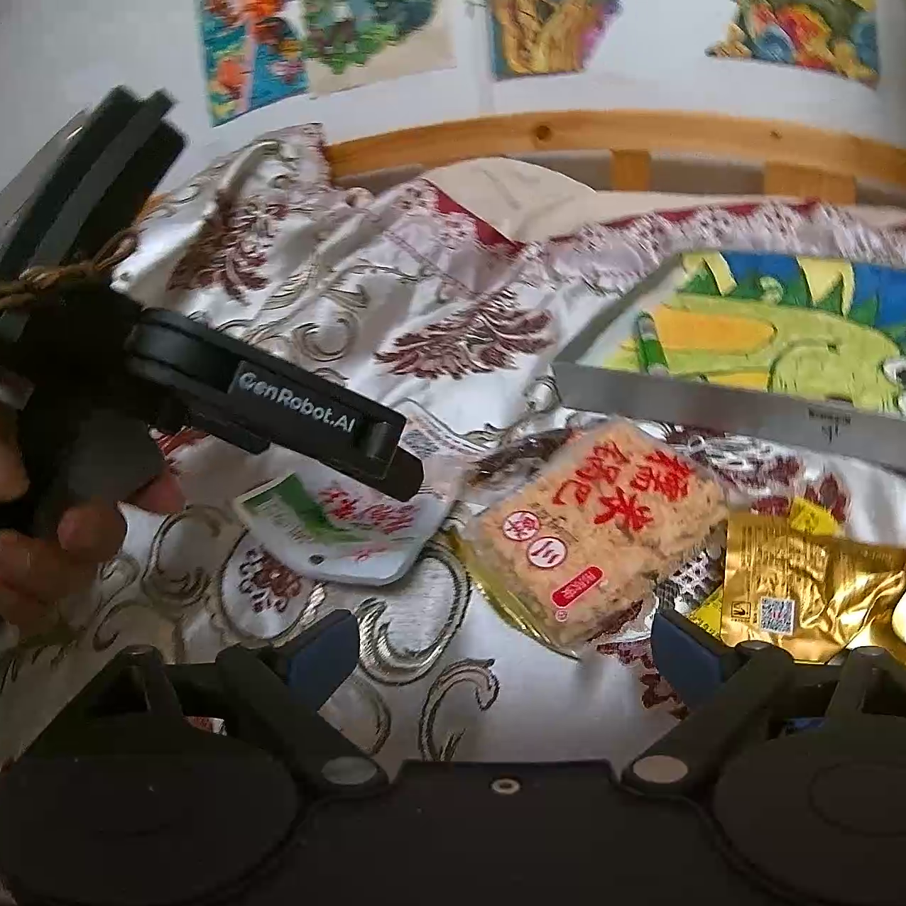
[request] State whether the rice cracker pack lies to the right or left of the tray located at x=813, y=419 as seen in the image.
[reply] Left.
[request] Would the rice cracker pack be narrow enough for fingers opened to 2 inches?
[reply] No.
